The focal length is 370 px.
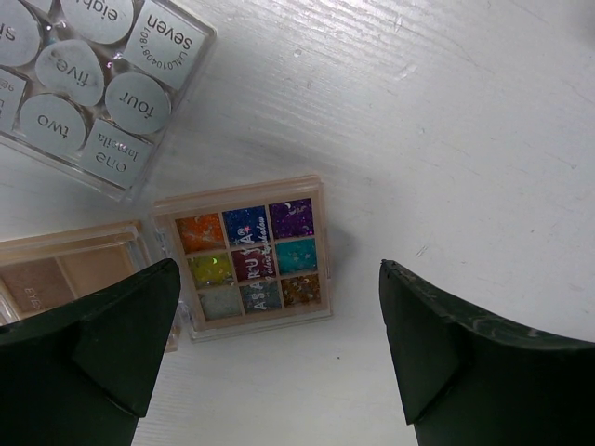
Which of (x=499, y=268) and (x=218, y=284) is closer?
(x=218, y=284)

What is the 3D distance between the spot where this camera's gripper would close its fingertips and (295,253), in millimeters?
17

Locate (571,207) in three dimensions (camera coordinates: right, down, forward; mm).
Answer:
(137, -9, 176)

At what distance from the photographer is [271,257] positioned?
0.534 ft

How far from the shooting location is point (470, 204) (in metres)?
0.17

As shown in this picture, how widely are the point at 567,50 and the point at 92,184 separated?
18.9 cm

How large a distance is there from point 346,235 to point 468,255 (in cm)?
6.6

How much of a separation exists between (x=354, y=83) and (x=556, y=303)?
177 mm

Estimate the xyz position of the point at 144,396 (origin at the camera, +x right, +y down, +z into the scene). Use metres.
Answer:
(-0.047, 0.054, 0.116)

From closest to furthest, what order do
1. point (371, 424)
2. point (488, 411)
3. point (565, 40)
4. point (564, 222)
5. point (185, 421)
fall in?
point (488, 411)
point (565, 40)
point (564, 222)
point (185, 421)
point (371, 424)

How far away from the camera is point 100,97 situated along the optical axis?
11.7cm

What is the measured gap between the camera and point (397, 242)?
173mm

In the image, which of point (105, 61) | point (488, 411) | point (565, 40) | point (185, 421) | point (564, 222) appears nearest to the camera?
point (488, 411)

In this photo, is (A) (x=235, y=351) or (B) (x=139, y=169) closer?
(B) (x=139, y=169)

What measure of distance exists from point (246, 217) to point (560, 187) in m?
0.15

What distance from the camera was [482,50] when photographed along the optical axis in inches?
5.36

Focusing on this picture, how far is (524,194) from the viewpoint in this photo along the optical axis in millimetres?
169

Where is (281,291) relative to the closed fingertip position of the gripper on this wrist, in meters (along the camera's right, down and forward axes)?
(0.001, 0.014, 0.023)

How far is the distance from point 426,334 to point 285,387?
0.14 meters

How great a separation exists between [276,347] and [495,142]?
14.4 centimetres

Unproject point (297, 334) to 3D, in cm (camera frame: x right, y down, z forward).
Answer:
(0.3, 5.6, 19.2)

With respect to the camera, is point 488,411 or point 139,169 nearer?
point 488,411

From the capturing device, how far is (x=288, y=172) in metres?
0.15

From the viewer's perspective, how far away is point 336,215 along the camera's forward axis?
161 mm

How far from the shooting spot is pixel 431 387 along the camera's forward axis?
92 millimetres

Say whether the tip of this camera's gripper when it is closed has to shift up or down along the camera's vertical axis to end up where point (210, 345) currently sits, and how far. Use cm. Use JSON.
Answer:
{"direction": "down", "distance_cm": 4.5}

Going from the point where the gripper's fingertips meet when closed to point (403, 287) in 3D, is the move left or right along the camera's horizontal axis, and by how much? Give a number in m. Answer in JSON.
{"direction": "right", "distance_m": 0.041}
